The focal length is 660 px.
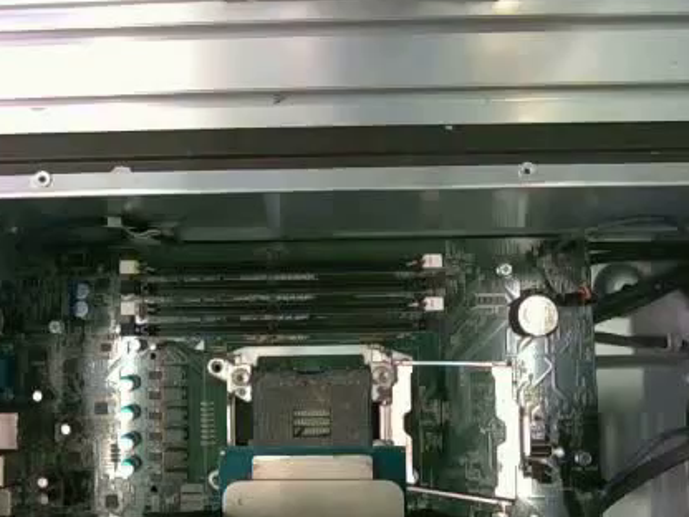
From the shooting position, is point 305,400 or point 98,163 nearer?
point 98,163

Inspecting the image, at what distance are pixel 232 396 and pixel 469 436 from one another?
0.391 ft

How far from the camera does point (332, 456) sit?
0.158 metres

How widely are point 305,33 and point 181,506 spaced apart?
0.263m

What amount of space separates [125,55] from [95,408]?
0.641 ft

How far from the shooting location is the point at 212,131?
18.6cm

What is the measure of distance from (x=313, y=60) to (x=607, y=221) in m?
0.177

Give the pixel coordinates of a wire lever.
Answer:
(464,365)

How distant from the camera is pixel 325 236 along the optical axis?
33.4 centimetres

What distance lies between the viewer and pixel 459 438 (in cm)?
33.0

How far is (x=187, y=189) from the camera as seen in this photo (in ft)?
0.604

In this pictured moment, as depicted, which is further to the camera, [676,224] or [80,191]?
[676,224]

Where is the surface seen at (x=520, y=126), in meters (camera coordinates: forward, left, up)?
(0.194, -0.050, 0.037)

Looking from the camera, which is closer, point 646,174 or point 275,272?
point 646,174

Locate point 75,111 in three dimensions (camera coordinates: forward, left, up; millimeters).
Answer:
(356, 150, 82)

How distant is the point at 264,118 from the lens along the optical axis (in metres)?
0.365

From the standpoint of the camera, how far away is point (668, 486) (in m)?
0.350

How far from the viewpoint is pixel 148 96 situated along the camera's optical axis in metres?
0.362
